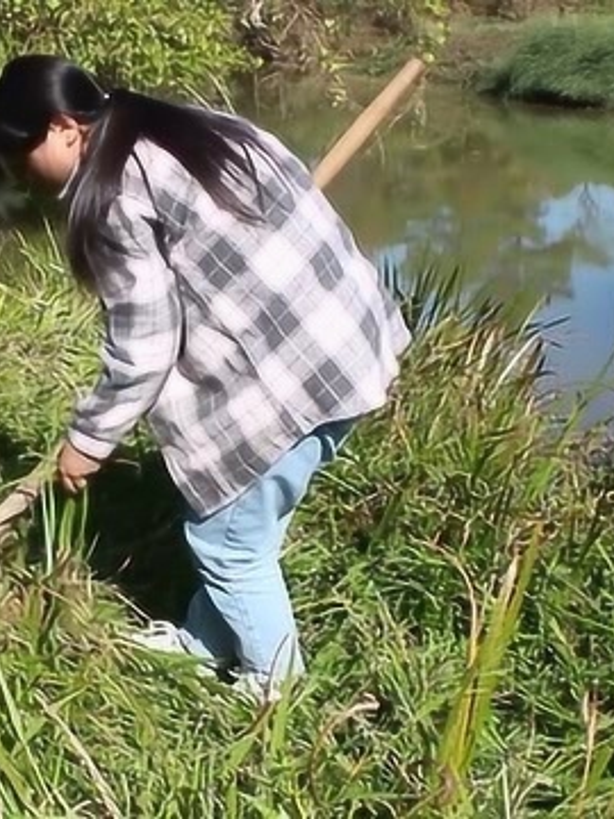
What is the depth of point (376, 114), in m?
3.420
